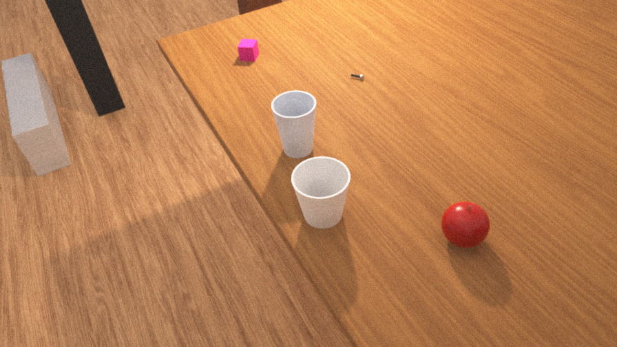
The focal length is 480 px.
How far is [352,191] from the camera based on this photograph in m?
0.84

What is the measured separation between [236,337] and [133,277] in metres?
0.43

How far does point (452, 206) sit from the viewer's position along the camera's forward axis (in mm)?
728

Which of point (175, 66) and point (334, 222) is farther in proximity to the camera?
point (175, 66)

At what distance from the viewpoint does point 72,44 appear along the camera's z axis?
1.97 meters

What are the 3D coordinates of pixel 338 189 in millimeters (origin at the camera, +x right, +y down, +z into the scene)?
(49, 27, 793)

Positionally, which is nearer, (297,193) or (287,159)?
(297,193)

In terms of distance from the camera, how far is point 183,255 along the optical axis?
1630mm

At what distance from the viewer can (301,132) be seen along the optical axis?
0.85 metres

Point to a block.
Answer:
(248,49)

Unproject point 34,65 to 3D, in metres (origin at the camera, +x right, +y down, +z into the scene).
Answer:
(-1.243, -0.491, 2.175)

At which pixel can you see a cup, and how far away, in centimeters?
(295, 127), 84.0 centimeters

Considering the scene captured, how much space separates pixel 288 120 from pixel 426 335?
40.8 cm

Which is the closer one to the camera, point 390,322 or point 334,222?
point 390,322

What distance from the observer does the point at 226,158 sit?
1.97 meters

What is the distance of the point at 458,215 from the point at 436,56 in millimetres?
542

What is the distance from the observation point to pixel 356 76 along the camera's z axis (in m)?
1.07

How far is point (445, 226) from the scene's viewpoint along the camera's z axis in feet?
2.36

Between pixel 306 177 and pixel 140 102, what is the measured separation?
173.6cm
